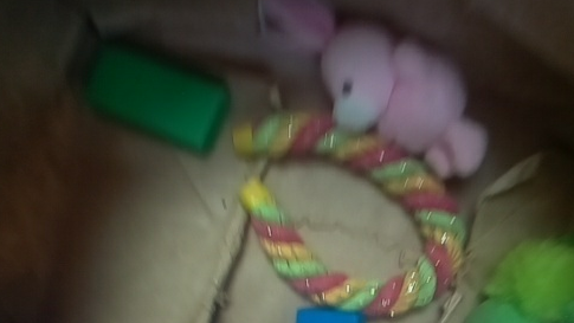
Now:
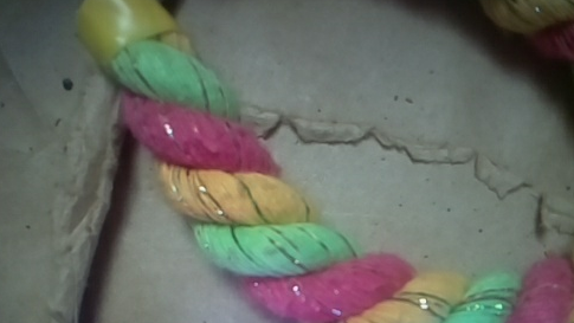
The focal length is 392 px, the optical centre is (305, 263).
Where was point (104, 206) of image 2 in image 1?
[239, 250]
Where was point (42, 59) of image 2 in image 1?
[212, 191]
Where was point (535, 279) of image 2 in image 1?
[389, 282]
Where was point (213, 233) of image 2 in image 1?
[280, 263]
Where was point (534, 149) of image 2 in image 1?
[399, 233]
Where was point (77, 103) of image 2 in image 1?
[228, 210]
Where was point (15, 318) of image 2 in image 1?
[203, 289]
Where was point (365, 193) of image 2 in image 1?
[334, 248]
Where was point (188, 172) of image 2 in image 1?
[273, 243]
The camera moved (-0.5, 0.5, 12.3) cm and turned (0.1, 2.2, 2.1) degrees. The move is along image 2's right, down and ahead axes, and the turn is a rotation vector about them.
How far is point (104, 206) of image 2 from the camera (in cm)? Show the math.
Match in image 1: (239, 250)
Lens distortion: small
Without the rotation = (239, 250) rotated by (-0.1, -2.2, -2.1) degrees = (223, 253)
Shift in x = 223 - 104 = 119 px
Pixels from centre = 223 - 305 = -82 px
Depth = (focal length * move right - pixels from centre * move ahead) / shift = (392 * (-0.5) - (-82) * 12.3) / 119 = (-196 - (-1008.6)) / 119 = 812.6 / 119 = 6.8 cm
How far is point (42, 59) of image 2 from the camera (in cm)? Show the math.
Match in image 1: (212, 191)
Lens distortion: too large to triangulate
Depth ≈ 7.0 cm
